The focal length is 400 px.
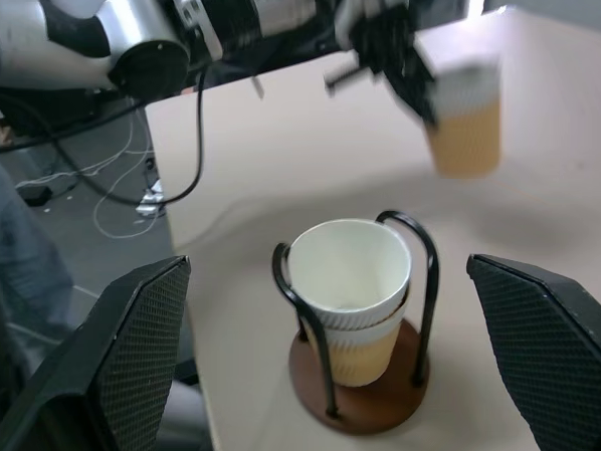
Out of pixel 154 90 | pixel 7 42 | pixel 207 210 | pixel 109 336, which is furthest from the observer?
pixel 207 210

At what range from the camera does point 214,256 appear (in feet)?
1.37

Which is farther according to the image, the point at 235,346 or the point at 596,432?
the point at 235,346

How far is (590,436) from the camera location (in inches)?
2.55

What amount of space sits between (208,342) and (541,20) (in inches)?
36.38

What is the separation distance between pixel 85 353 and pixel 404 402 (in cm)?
26.1

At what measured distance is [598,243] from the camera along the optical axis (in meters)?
0.37

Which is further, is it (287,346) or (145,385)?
(287,346)

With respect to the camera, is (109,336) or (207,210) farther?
(207,210)

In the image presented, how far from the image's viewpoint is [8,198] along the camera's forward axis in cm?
81.4

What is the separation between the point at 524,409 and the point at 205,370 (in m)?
0.28

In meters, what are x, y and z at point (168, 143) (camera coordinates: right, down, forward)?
(-0.205, -0.128, 0.610)

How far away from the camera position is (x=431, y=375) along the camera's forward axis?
0.29 m

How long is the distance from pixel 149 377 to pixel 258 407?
0.24 metres

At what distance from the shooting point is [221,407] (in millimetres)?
295

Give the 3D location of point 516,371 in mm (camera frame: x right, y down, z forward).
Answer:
(45, 31, 84)

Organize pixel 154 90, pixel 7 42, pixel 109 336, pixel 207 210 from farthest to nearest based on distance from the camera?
pixel 207 210 → pixel 154 90 → pixel 7 42 → pixel 109 336

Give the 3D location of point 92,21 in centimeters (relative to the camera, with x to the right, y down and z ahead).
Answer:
(-16.2, -15.9, 30.3)

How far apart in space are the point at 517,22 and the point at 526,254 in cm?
69.9

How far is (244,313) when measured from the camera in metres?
0.36

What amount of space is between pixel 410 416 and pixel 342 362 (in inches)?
2.89

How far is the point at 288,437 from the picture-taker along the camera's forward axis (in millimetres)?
274

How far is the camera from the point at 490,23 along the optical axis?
0.85 m
